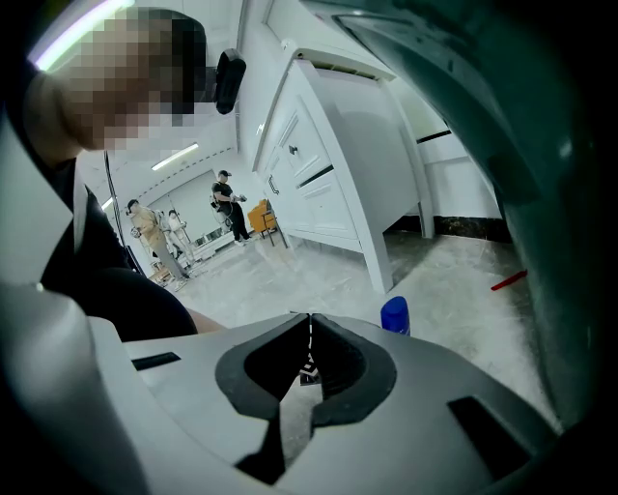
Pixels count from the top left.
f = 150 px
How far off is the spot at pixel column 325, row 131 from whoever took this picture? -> About 310 mm.
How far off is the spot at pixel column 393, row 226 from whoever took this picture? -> About 843 mm.
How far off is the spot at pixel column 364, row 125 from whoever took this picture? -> About 370 mm.
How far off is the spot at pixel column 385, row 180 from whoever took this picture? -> About 430 mm.
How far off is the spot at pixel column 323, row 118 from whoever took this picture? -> About 290 mm.
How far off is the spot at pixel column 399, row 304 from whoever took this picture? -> About 210 mm.
